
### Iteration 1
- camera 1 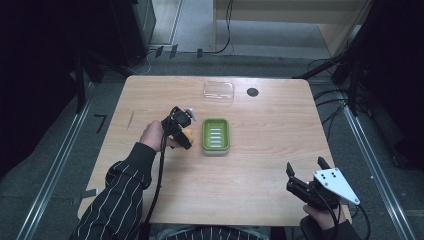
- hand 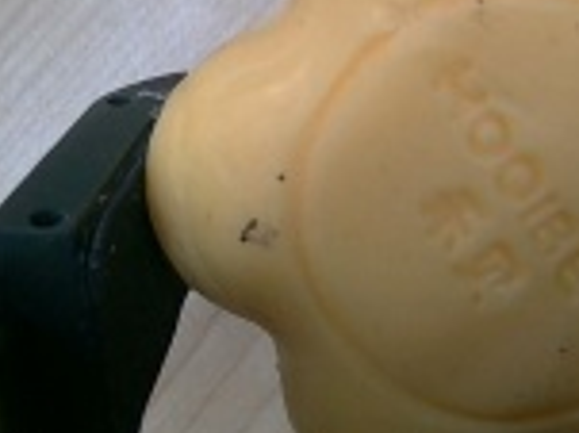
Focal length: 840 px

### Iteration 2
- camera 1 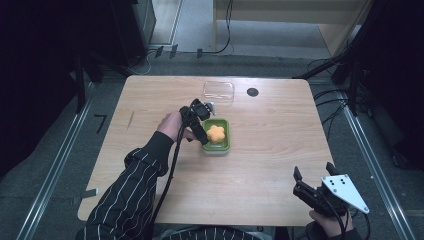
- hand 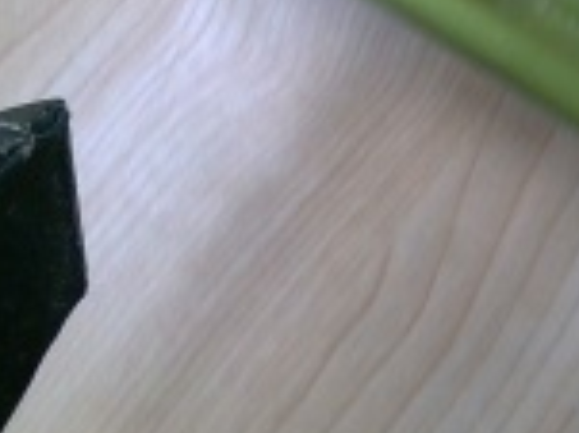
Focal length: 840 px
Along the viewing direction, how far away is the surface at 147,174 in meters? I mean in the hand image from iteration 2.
0.175 m

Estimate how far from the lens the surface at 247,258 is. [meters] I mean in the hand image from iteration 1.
0.070 m

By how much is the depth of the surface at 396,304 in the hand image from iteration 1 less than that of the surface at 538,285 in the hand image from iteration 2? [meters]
0.098 m

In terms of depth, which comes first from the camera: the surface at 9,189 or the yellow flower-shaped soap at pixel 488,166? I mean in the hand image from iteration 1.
the yellow flower-shaped soap at pixel 488,166

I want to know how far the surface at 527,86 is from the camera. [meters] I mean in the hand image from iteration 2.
0.120 m

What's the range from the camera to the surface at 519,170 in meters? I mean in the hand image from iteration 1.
0.064 m

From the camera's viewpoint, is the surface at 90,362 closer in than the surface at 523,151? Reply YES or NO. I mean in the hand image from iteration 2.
NO

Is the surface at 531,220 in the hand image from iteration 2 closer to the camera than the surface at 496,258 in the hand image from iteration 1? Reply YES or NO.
NO

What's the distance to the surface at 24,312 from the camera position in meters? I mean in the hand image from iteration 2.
0.086 m

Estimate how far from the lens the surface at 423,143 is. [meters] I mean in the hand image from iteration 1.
0.064 m

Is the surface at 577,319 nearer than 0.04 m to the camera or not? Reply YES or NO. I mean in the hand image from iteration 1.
NO

